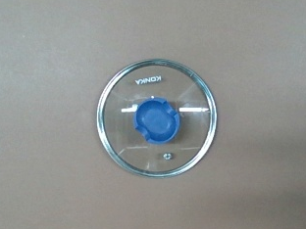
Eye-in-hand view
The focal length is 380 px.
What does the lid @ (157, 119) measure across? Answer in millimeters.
173 millimeters
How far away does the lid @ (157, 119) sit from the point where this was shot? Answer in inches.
19.9 inches
